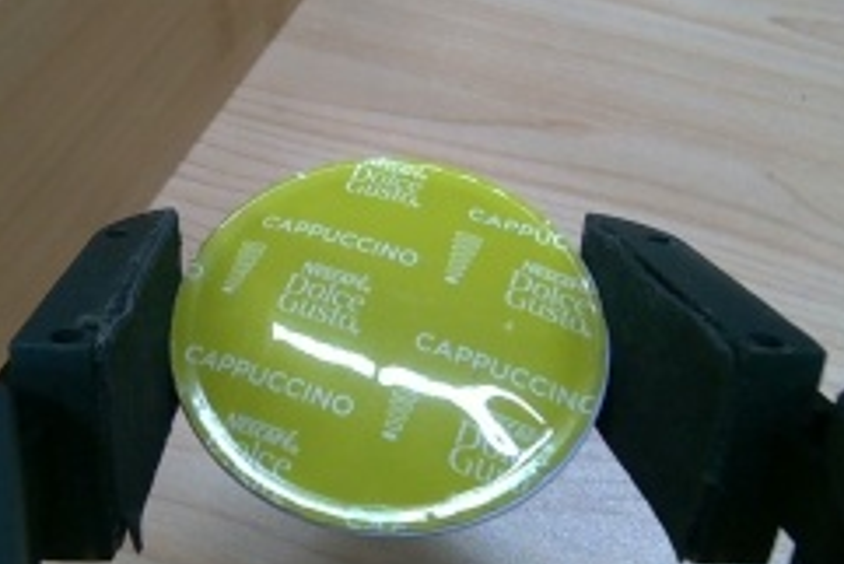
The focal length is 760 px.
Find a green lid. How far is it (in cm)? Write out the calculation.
Pixel: (386, 338)
Opposite edges: (173, 345), (607, 345)
Size in the image = 607 - 173 = 434 px
Real size ≈ 4.9 cm
Distance from the camera = focal length * real size / size in the image = 760 * 4.9 / 434 = 8.6 cm
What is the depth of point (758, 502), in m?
0.073
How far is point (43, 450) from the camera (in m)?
0.071
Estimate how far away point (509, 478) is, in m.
0.076
